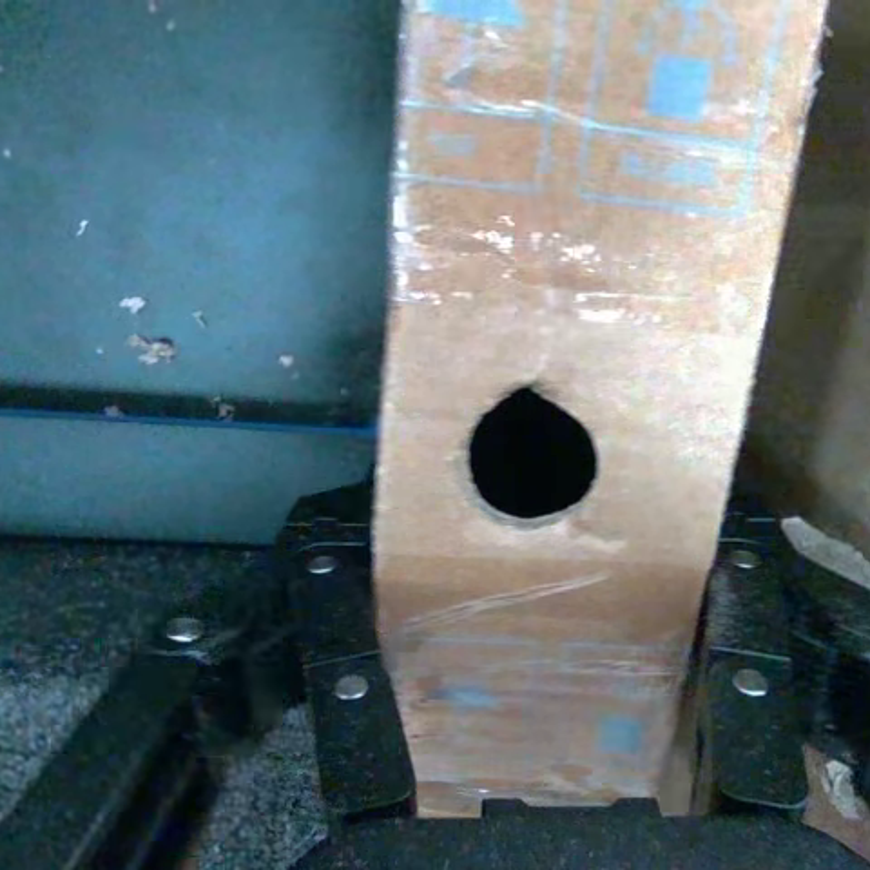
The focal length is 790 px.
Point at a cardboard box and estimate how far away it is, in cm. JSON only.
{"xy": [602, 122], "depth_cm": 9.5}
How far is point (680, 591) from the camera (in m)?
0.12
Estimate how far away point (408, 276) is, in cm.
9.9
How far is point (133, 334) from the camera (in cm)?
23.6
